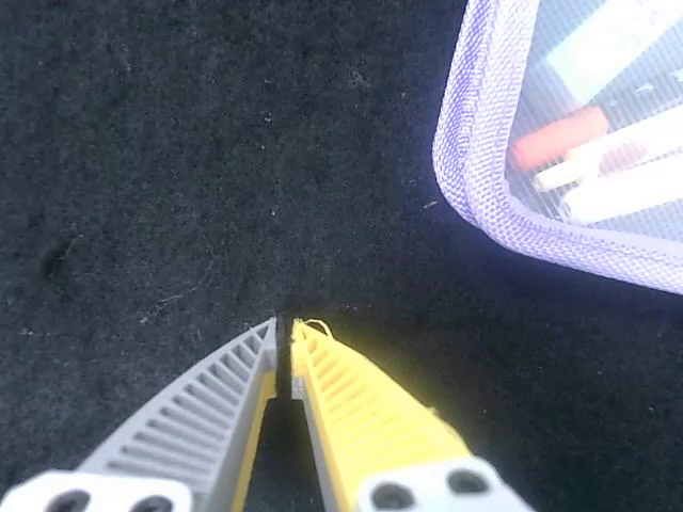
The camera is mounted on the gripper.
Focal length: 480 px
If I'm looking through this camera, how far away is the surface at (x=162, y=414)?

9.8cm or so.

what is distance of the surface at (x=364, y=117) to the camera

That's 14.4cm.

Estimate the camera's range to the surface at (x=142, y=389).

13.6cm from the camera.

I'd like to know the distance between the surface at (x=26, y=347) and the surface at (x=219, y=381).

My estimate is 6.6cm.

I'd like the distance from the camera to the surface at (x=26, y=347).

13.5cm or so.

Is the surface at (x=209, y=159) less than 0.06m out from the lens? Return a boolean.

false

